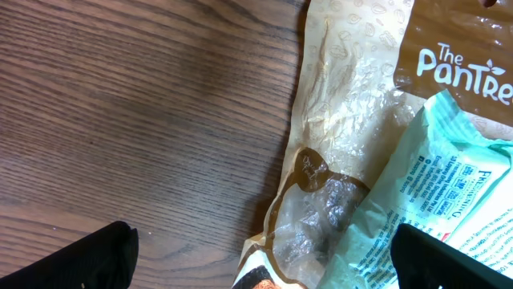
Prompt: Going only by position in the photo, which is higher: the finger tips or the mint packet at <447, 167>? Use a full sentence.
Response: In the photo, the mint packet at <447, 167> appears higher than the finger tips.

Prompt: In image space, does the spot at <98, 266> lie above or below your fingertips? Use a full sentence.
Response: The spot at <98, 266> appears below the fingertips in the 2D image.

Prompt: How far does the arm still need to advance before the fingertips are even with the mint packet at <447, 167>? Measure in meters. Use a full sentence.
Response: Projected onto the approach axis, the distance from the fingertips to the mint packet at <447, 167> comes to 0.005 meters.

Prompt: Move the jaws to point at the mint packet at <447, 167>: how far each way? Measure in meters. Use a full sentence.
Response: Relative to where the gripper currently aims, the mint packet at <447, 167> lies 0.066 meters right and 0.027 meters up.

